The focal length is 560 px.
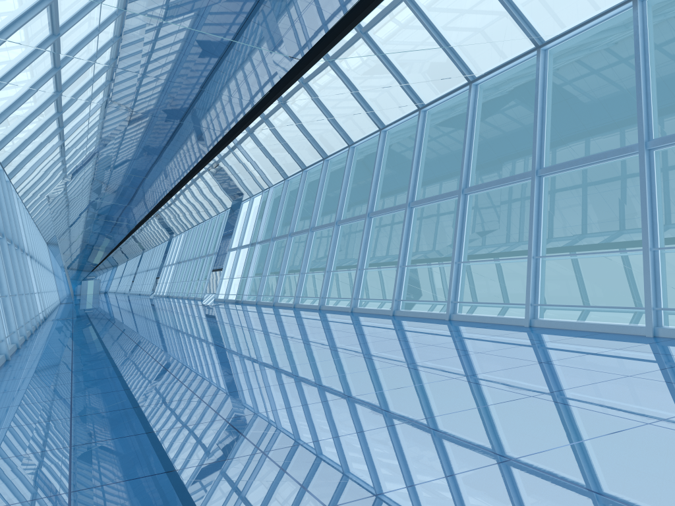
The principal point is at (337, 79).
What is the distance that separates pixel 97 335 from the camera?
1189 cm

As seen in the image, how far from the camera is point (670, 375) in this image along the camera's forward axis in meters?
4.36

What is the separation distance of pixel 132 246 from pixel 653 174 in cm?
4284

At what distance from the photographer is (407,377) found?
505 cm

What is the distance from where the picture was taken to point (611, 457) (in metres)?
2.74

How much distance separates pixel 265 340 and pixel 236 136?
3.78 m

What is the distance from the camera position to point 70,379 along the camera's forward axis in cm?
638

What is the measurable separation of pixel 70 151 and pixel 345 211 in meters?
25.5

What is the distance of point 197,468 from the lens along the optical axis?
3041 millimetres

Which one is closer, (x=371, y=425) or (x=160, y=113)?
(x=371, y=425)

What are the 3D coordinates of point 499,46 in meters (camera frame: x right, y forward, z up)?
(2.64, 9.09, 0.53)

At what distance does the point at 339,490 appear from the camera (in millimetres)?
2588

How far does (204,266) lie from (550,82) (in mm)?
36588

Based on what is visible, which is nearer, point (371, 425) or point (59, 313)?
point (371, 425)

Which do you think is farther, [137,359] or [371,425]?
[137,359]

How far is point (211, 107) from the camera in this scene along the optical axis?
9.30m

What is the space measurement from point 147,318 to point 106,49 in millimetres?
11941

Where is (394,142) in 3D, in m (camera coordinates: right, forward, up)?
(4.35, 42.57, -4.84)

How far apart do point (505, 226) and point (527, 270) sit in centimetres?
3866

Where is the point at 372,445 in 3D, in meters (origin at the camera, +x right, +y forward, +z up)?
(0.20, 3.20, -2.10)

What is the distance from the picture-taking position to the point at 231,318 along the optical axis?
1397cm

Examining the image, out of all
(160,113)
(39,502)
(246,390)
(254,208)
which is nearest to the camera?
(39,502)

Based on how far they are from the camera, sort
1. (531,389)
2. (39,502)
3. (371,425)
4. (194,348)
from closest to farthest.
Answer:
(39,502)
(371,425)
(531,389)
(194,348)
